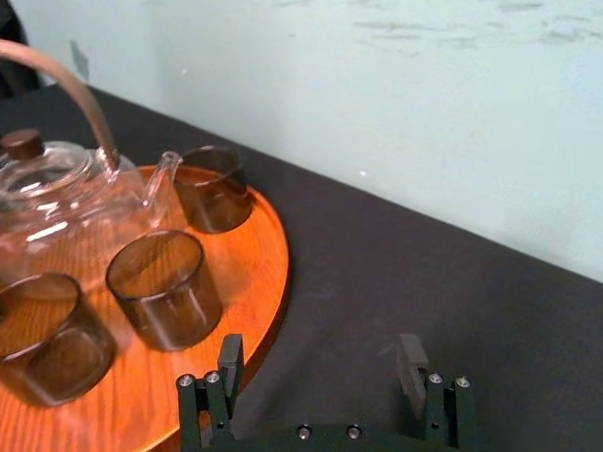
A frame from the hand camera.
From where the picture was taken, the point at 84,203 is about 29.9 centimetres away.
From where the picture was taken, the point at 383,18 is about 32.0 centimetres away.
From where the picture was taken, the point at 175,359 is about 26.9 centimetres away.
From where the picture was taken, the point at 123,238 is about 31.9 centimetres away.
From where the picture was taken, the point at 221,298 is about 30.9 centimetres away.
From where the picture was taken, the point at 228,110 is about 52.4 centimetres away.
